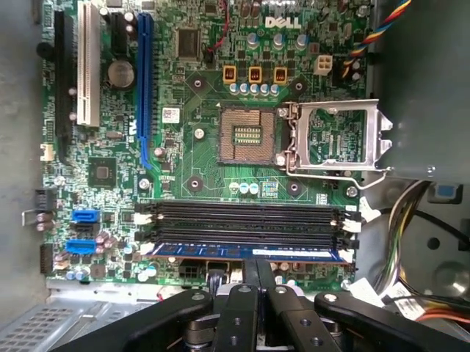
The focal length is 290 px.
**Taking the camera as the origin, where is the ram? Express it as x, y, z in centimeters along x right, y down, z forward.**
(-3.1, 5.1, 20.7)

**Compute the position of the open CPU socket relative to the camera in centimeters. Axis convention: x right, y down, z forward.**
(1.0, -3.2, 21.8)

